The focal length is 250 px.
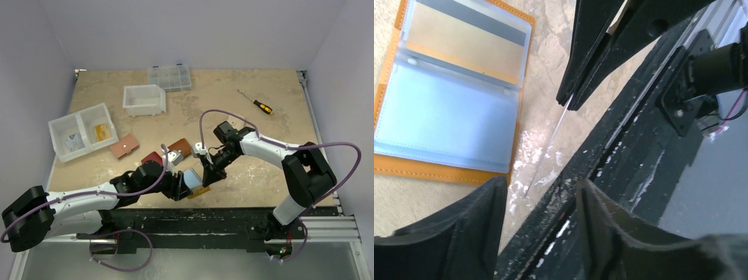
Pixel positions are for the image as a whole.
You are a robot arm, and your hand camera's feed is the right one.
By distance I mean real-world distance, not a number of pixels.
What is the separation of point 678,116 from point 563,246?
237 mm

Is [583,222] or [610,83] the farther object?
[610,83]

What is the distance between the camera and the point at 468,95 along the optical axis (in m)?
0.191

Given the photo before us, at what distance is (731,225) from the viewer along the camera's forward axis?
42.1 centimetres

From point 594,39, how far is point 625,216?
84 mm

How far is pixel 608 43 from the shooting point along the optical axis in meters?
0.126

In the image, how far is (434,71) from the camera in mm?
178

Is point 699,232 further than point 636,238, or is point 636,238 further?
point 699,232

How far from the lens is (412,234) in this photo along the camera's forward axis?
2.60 inches

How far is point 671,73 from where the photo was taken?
359 mm

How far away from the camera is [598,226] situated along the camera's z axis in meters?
0.083

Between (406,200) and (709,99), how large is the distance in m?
0.417

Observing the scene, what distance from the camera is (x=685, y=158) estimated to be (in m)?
0.360

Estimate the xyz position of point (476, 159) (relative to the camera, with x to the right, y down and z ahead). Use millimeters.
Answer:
(-65, 15, 190)

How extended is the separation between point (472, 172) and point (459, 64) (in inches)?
3.24

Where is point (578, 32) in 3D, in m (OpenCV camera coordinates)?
(0.008, -0.052, 0.123)

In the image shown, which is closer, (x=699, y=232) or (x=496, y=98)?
(x=496, y=98)

